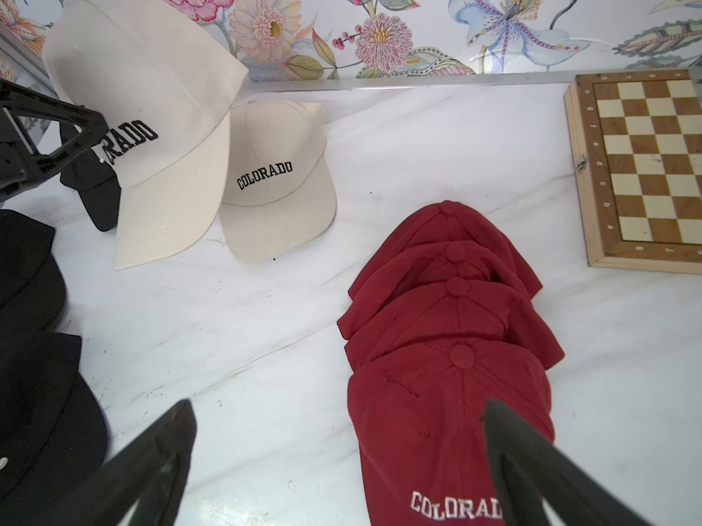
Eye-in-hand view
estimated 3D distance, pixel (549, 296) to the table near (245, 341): 367 mm
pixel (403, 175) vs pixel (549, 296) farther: pixel (403, 175)
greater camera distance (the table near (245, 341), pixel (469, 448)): the table near (245, 341)
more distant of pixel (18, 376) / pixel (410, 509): pixel (18, 376)
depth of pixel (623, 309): 332 mm
